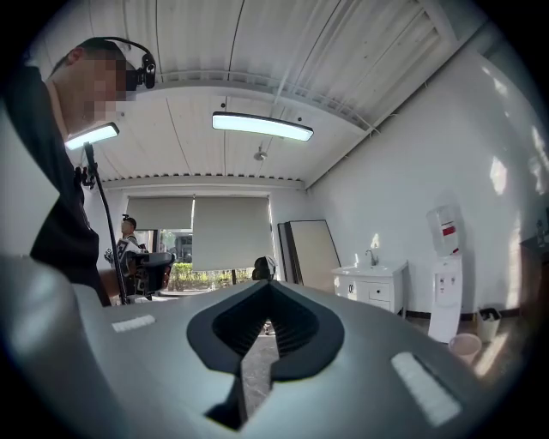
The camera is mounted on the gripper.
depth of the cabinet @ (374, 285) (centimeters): 126.8
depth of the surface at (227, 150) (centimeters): 206.9
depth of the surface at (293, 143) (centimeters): 207.6
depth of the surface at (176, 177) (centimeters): 241.7
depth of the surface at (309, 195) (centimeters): 343.3
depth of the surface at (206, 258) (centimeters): 245.9
